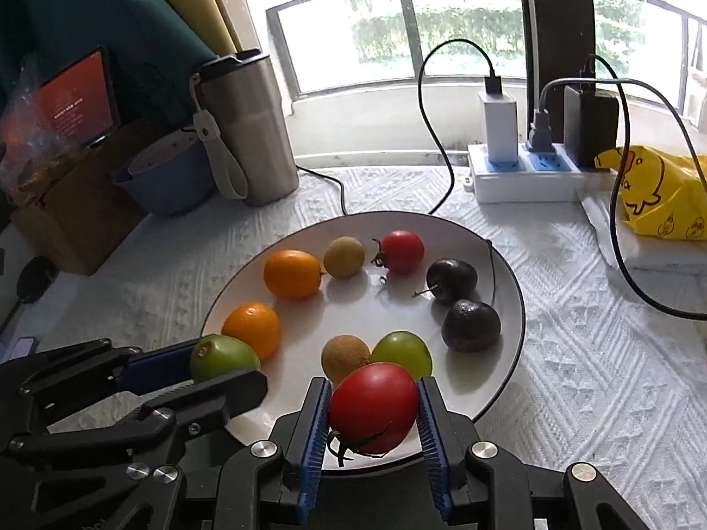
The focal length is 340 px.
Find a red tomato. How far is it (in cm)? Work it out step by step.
Pixel: (377, 398)
Endpoints: (341, 436), (411, 377)
Apparent span = √((411 − 341)² + (436 − 377)²) = 92 px
True span ≈ 3.1 cm
Distance = focal length × true span / apparent span = 340 × 3.1 / 92 = 11.5 cm
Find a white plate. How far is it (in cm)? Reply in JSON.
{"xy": [369, 304], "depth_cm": 20.5}
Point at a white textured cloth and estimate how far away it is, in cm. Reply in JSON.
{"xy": [616, 385], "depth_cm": 13.7}
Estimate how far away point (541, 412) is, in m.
0.142
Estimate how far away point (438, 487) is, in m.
0.074
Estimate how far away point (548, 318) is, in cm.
17.6
